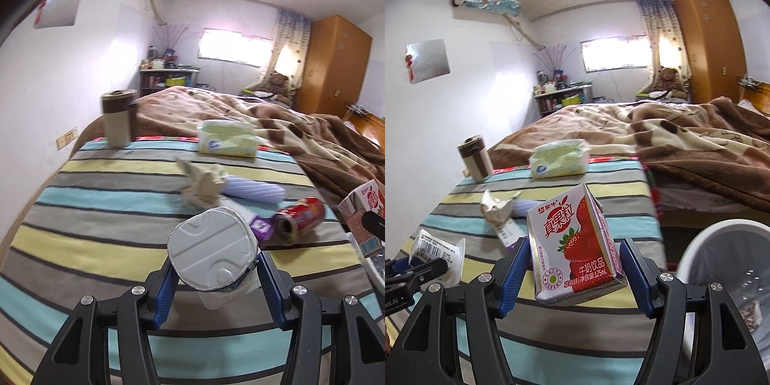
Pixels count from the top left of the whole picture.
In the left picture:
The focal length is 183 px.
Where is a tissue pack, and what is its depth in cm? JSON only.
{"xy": [228, 137], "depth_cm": 39.4}
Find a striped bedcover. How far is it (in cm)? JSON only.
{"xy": [88, 231], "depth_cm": 19.8}
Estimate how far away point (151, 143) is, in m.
0.403
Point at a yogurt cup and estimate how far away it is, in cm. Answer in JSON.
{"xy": [211, 251], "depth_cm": 9.1}
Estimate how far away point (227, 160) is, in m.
0.388
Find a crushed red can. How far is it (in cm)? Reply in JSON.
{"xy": [299, 217], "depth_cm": 21.5}
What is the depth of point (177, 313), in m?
0.154
